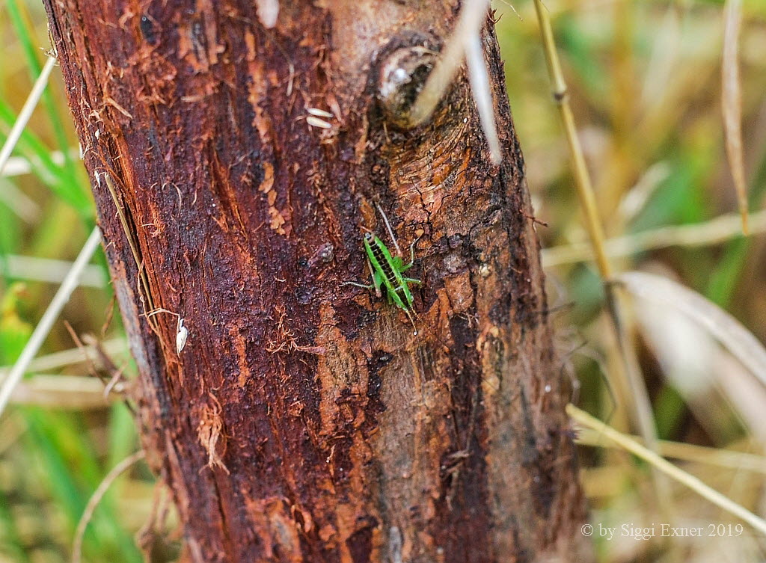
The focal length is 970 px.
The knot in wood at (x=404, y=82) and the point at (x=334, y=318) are 3.8 cm apart.
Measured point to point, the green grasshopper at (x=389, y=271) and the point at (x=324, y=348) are 1.7 cm apart.
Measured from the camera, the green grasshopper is 14.4 cm away.
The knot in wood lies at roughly 13.1 cm from the camera.
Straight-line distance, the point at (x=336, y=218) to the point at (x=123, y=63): 3.7 cm.
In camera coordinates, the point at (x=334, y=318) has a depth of 14.8 cm.
